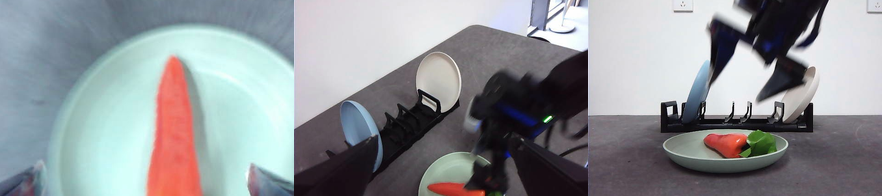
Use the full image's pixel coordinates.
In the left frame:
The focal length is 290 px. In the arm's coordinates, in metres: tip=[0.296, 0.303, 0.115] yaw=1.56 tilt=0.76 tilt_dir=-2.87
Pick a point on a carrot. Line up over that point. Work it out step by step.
Carrot: at (176, 155)
Going straight down, the gripper lands at: (170, 186)
Error right in the picture ≈ 0.004 m
Error up in the picture ≈ 0.021 m
Picture right, in the arm's axes = (cos(yaw), sin(yaw)) = (cos(1.56), sin(1.56)) = (0.011, 1.000)
Picture up, in the arm's axes = (-sin(yaw), cos(yaw)) = (-1.000, 0.011)
Move = error right · picture right + error up · picture up = 0.004 · (0.011, 1.000) + 0.021 · (-1.000, 0.011) = (-0.021, 0.004) m
Goal = tip + move = (0.296, 0.303) + (-0.021, 0.004) = (0.275, 0.307) m
Distance to move = √((-0.021)² + 0.004²) = 0.021 m
Lined up before the move (within 0.02 m)? 0.021 ≥ 0.02, so no
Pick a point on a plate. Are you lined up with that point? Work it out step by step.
Plate: at (103, 148)
Going straight down, the gripper lands at: (170, 186)
Error right in the picture ≈ -0.063 m
Error up in the picture ≈ 0.036 m
Picture right, in the arm's axes = (cos(yaw), sin(yaw)) = (cos(1.56), sin(1.56)) = (0.011, 1.000)
Picture up, in the arm's axes = (-sin(yaw), cos(yaw)) = (-1.000, 0.011)
Move = error right · picture right + error up · picture up = -0.063 · (0.011, 1.000) + 0.036 · (-1.000, 0.011) = (-0.037, -0.063) m
Goal = tip + move = (0.296, 0.303) + (-0.037, -0.063) = (0.259, 0.240) m
Distance to move = √((-0.037)² + (-0.063)²) = 0.073 m
Lined up (within 0.02 m)? 0.073 ≥ 0.02, so no
